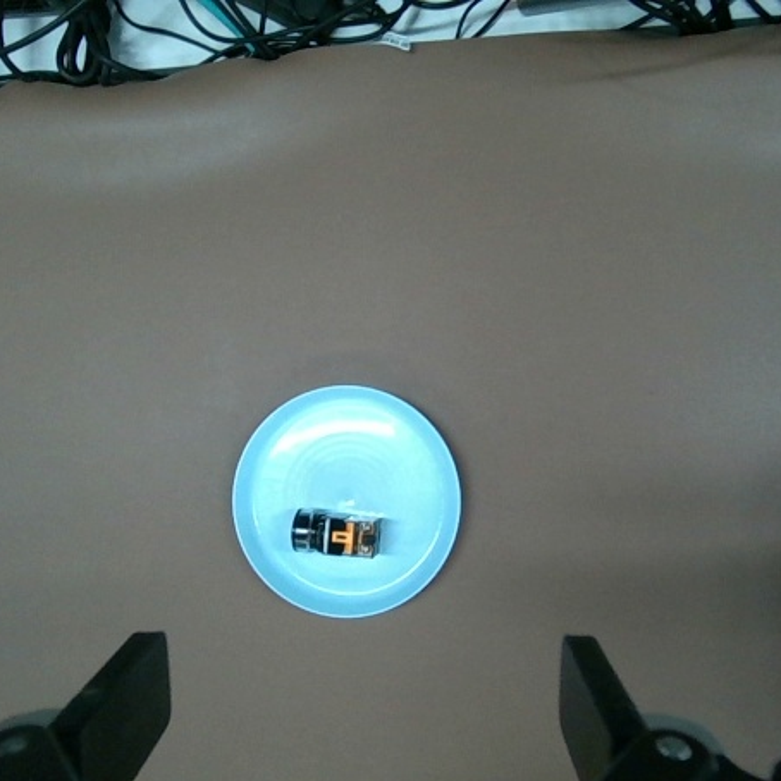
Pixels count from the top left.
Q1. left/right distance from the fingertips to the light blue plate at (341, 448)
Measure in cm.
A1. Left 4.4 cm.

Q2. Suppose you drive the end effector forward by 28 cm. Would you still come up short of the light blue plate at (341, 448)?
A2. Yes.

